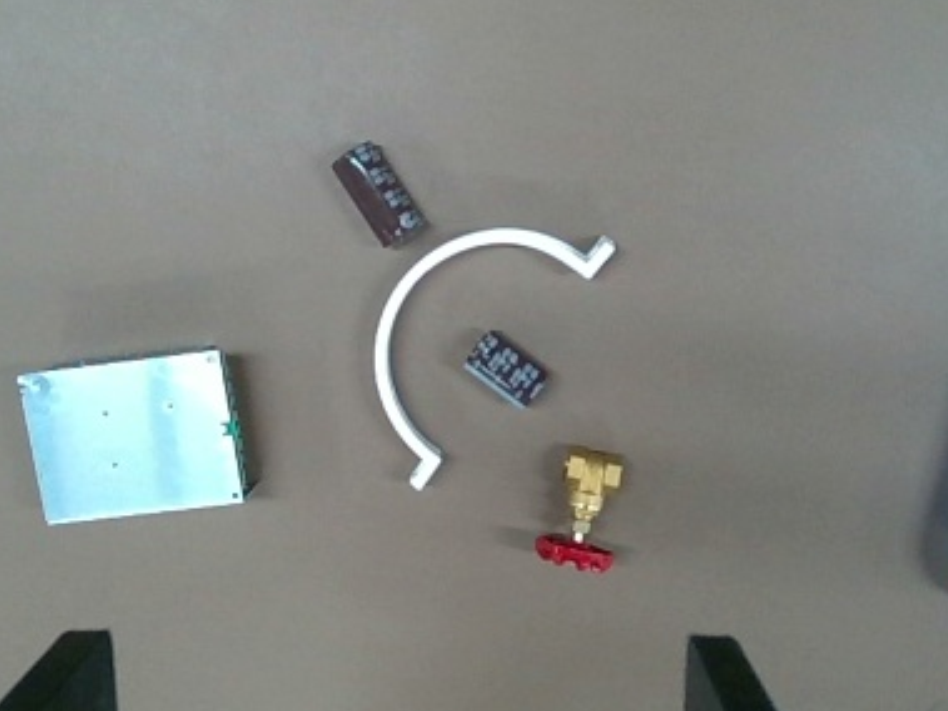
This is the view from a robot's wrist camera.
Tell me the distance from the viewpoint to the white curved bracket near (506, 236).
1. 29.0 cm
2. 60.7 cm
2. 60.7 cm

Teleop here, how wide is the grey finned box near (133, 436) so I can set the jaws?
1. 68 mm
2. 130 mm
2. 130 mm

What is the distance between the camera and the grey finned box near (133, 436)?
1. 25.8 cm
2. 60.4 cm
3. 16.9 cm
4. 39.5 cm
2. 60.4 cm

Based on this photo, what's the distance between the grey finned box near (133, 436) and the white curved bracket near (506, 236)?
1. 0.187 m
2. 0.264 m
2. 0.264 m

